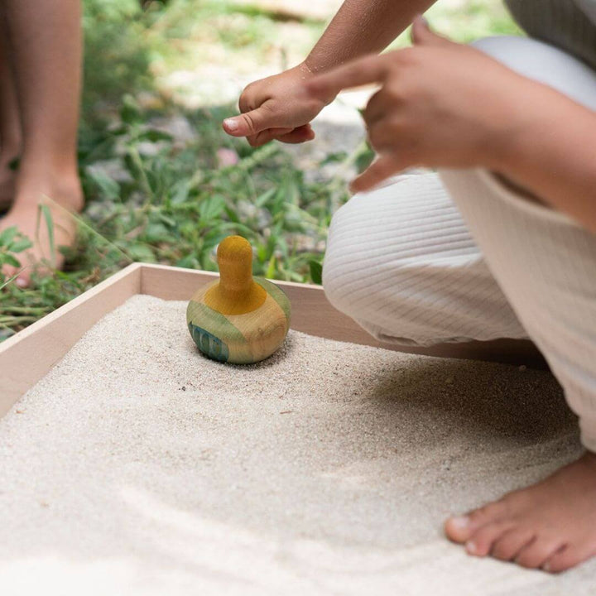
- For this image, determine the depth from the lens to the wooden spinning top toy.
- roughly 81.6cm
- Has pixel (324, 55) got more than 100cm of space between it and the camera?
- nope
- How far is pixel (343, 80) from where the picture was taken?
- roughly 58.4cm
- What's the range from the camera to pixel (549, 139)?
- roughly 57.7cm
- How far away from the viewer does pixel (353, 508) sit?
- roughly 66.5cm
